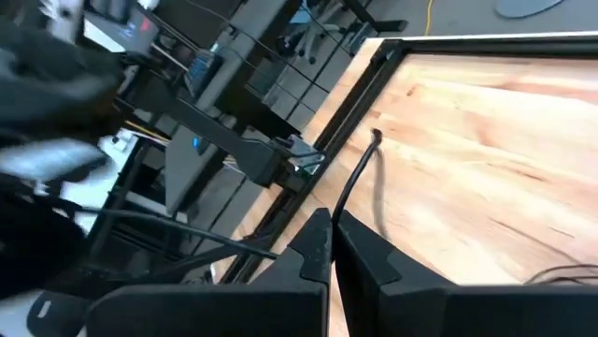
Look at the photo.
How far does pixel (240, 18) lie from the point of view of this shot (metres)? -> ~1.127 metres
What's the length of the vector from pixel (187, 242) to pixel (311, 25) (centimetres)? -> ~255.3 centimetres
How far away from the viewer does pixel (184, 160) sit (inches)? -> ~41.2 inches
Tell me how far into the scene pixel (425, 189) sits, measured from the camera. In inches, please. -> ~17.9 inches
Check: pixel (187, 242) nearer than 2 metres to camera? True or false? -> False
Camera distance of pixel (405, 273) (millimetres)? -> ~61 millimetres
